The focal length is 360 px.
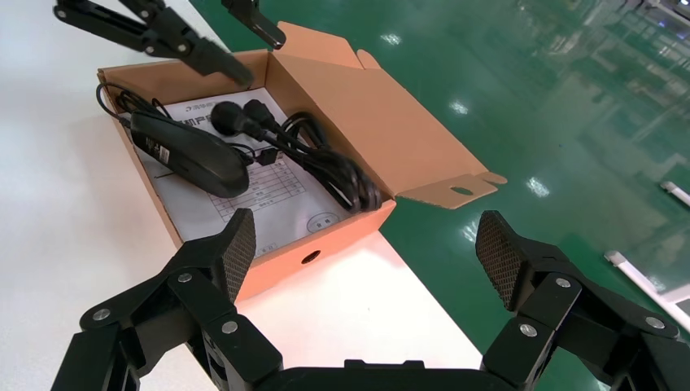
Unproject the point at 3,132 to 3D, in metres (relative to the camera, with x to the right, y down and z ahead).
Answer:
(-0.295, -0.057, 0.302)

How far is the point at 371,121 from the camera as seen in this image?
0.393m

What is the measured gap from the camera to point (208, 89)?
1.258 feet

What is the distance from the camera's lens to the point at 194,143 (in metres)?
0.278

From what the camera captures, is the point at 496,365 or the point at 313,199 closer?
the point at 496,365

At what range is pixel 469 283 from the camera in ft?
1.183

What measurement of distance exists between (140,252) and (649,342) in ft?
0.994

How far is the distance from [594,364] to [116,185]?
34.4cm

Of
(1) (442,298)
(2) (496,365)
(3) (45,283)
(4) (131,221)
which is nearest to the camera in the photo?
(2) (496,365)

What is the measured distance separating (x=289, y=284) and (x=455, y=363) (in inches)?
6.06

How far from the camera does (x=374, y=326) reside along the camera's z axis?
297 mm

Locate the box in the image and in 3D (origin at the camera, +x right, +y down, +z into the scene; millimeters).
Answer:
[342,237], at (-4, 32, 304)

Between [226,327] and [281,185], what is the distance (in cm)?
27.0

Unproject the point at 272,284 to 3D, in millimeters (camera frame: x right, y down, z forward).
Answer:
(-61, 69, 288)

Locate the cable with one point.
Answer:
(325, 167)

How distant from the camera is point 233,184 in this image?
0.290m

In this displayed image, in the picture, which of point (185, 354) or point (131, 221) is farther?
point (131, 221)

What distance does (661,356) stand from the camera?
0.248 feet

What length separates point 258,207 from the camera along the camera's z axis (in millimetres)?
323

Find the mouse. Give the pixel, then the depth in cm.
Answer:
(191, 153), 27.6 cm
